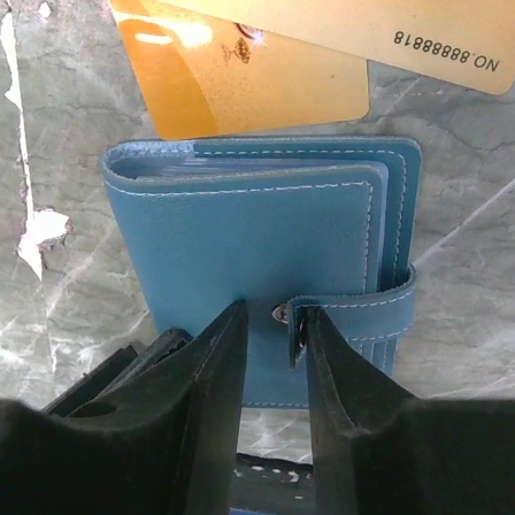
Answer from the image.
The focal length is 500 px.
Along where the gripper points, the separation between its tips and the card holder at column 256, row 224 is 0.2 inches.
